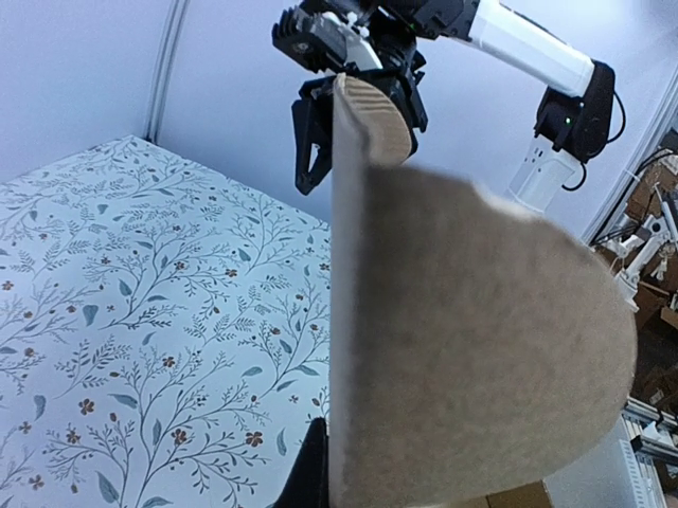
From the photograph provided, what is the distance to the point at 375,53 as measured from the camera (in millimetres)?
282

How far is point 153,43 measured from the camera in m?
0.65

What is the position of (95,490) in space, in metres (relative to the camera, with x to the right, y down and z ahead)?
(-0.202, 0.204, 0.209)

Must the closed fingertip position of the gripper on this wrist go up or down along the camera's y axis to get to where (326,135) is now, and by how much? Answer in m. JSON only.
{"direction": "up", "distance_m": 0.147}

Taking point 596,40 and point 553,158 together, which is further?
point 596,40

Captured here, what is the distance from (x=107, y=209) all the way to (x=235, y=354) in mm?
335

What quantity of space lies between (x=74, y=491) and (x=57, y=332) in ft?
0.58

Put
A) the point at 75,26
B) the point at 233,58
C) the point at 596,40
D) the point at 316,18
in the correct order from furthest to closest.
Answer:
1. the point at 233,58
2. the point at 596,40
3. the point at 75,26
4. the point at 316,18

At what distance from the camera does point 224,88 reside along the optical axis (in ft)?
2.36

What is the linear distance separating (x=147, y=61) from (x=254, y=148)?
33.4 centimetres

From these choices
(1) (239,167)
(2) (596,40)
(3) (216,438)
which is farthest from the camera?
(1) (239,167)

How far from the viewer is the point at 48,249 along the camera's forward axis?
1.269 ft

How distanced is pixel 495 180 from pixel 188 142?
702 mm

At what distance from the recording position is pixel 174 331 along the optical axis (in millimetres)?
383

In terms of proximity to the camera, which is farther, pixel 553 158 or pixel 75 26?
pixel 75 26

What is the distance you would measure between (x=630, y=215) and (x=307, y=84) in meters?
0.73

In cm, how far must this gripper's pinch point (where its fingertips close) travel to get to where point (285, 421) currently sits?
29.0

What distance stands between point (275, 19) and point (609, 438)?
3.424ft

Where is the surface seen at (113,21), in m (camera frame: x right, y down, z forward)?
(-0.430, -0.438, 0.513)

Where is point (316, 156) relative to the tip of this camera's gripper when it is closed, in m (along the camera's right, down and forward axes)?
(-0.018, -0.133, 0.218)

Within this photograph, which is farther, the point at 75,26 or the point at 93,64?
the point at 93,64

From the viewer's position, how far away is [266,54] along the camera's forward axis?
666 millimetres

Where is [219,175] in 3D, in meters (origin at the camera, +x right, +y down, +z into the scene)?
(-0.247, -0.155, 0.731)

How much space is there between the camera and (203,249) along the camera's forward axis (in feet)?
1.72

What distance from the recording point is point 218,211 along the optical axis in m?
0.62

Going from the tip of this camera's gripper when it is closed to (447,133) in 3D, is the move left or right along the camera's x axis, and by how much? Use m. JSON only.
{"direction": "right", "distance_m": 0.220}

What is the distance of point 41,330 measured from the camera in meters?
0.30
